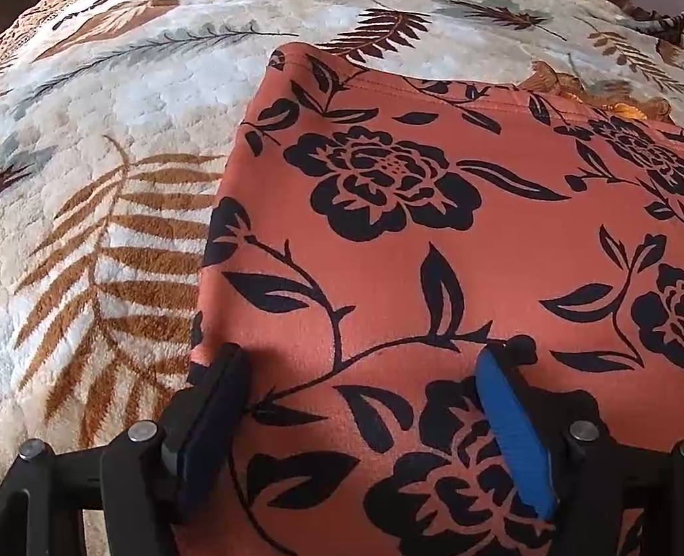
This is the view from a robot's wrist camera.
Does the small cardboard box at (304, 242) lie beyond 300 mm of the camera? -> no small cardboard box in view
What depth does the camera see the surface at (422, 321) at in mm? -> roughly 121 mm
Where in the image do you see the leaf-patterned blanket, and how far from the camera (in mm)? -> (30, 253), 151 mm
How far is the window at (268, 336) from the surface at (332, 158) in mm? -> not in view
For this image, determine the depth of the surface at (287, 191). Give it in mm. -> roughly 149 mm
